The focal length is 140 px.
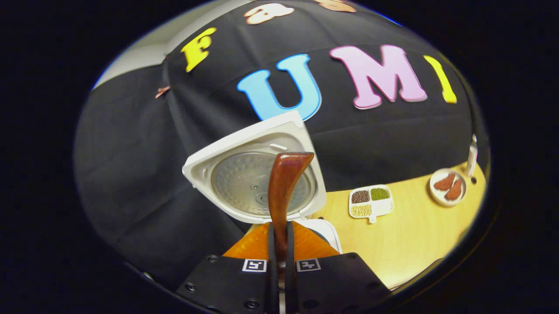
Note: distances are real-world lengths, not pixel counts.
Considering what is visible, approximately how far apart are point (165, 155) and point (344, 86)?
0.927m

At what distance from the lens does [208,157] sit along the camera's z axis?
0.176 meters

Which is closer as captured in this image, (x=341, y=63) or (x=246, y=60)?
(x=341, y=63)

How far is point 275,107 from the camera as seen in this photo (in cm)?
50.3

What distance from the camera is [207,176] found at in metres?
0.208

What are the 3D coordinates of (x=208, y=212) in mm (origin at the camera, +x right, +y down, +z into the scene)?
(-412, 340, 677)

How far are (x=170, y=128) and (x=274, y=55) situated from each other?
2.053 ft

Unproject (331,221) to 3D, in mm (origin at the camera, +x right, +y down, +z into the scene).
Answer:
(171, 236, 408)

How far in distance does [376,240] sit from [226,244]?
941 millimetres

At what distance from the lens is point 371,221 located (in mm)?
319

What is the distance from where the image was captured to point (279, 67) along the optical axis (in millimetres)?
421

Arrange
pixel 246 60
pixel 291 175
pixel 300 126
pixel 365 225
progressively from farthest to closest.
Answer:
pixel 246 60, pixel 365 225, pixel 300 126, pixel 291 175

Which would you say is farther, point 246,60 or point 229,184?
point 246,60

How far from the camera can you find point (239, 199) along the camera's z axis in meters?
0.245

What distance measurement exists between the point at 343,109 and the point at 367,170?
12.16 inches

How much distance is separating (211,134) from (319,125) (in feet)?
1.491

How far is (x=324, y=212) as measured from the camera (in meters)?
0.467

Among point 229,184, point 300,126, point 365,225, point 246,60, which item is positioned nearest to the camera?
point 300,126

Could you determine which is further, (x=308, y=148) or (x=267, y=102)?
(x=267, y=102)

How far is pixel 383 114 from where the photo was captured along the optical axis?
0.395 meters

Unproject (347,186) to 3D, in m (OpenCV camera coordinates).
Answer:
(0.312, 0.137, 0.590)

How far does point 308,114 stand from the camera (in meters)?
0.492

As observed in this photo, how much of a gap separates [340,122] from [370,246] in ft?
1.584
